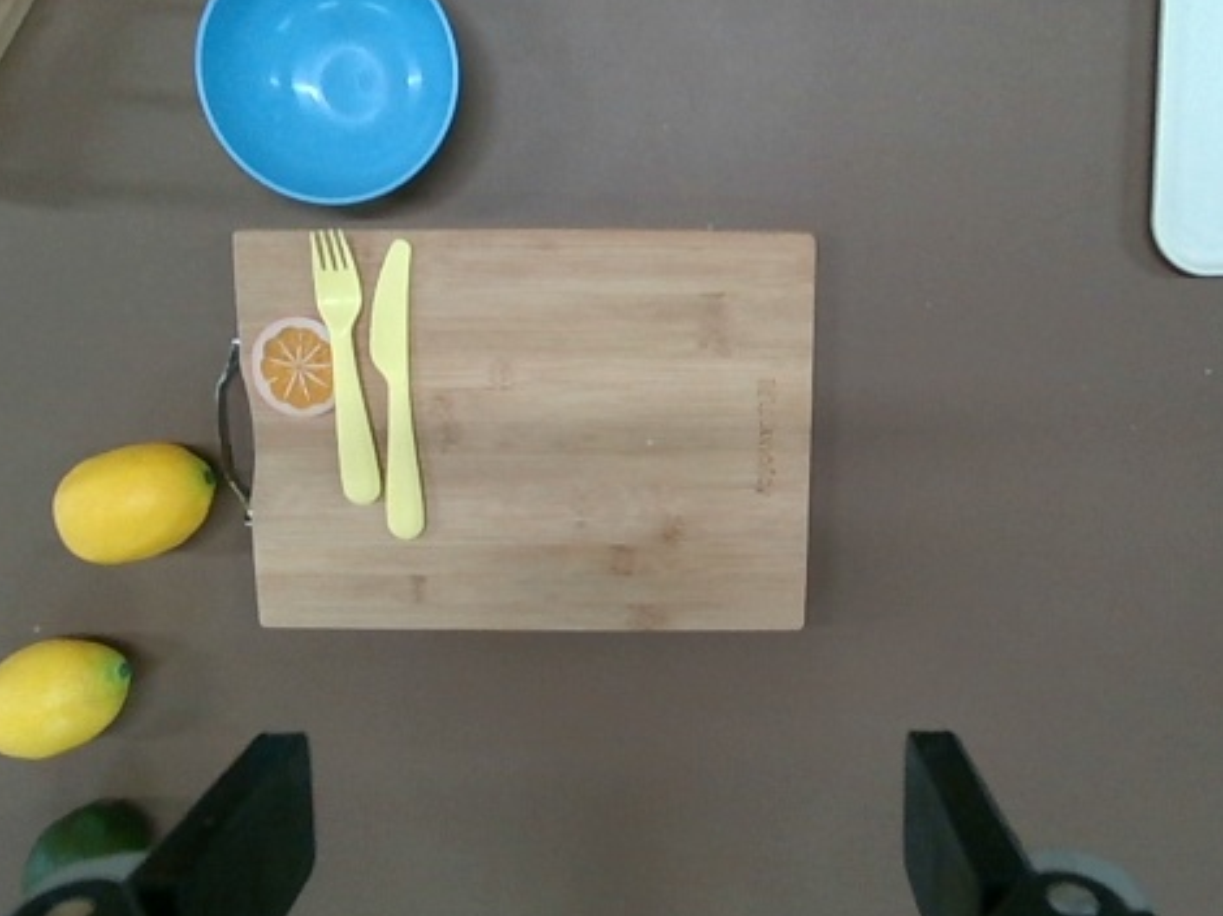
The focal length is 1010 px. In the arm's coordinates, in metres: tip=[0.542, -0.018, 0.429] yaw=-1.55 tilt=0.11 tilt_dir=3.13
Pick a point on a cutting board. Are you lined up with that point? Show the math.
Cutting board: at (610, 381)
Where the gripper would land: (659, 337)
Error right in the image ≈ -0.029 m
Error up in the image ≈ -0.024 m
Image right, in the arm's axes = (cos(yaw), sin(yaw)) = (cos(-1.55), sin(-1.55)) = (0.021, -1.000)
Image up, in the arm's axes = (-sin(yaw), cos(yaw)) = (1.000, 0.021)
Move = error right × image right + error up × image up = -0.029 × (0.021, -1.000) + (-0.024) × (1.000, 0.021) = (-0.025, 0.028) m
New position = tip + move = (0.542, -0.018) + (-0.025, 0.028) = (0.517, 0.010) m
Distance to move = √((-0.025)² + 0.028²) = 0.038 m
Lined up (within 0.02 m)? 0.038 ≥ 0.02, so no
